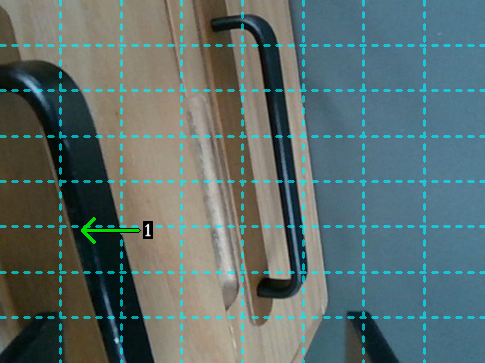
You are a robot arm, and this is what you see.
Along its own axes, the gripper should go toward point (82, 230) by 0.030 m to the left and 0.036 m up.
